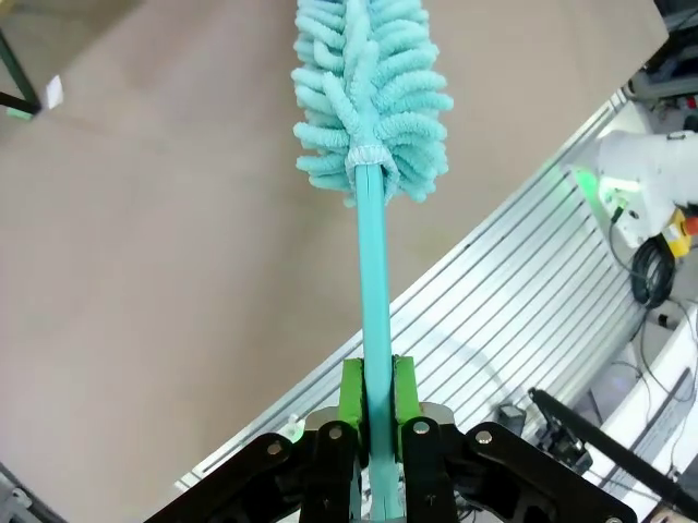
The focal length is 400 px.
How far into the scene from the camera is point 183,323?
355 mm

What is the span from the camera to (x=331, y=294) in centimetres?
38.3

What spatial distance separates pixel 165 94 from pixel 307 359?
0.292 meters

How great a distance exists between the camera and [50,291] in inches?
12.46

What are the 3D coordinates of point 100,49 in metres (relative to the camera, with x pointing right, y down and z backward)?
(-0.245, -0.213, -0.286)

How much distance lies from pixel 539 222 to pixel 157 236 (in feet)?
1.790

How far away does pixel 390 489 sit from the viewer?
0.122 m

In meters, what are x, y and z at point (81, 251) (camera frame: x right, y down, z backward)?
(-0.262, -0.017, -0.319)

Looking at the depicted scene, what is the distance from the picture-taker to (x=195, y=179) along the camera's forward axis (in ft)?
1.098

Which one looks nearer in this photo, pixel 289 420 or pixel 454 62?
pixel 454 62

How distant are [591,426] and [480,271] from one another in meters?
0.279

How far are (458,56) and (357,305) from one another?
28.3 centimetres

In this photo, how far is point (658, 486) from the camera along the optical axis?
0.906 ft

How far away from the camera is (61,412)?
1.108 feet

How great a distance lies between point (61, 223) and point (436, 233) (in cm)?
37.8

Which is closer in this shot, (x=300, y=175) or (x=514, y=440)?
(x=514, y=440)

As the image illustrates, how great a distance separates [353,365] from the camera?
0.454ft

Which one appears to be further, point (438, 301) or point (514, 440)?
point (438, 301)

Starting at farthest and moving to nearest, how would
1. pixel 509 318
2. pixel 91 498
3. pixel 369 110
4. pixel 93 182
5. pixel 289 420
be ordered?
pixel 509 318
pixel 289 420
pixel 91 498
pixel 93 182
pixel 369 110

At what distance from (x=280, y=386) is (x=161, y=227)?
196 mm

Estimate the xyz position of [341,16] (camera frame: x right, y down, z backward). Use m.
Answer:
(-0.005, -0.105, -0.143)

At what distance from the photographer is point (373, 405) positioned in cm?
12.8

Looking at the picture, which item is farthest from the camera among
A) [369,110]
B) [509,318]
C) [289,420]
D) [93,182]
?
[509,318]
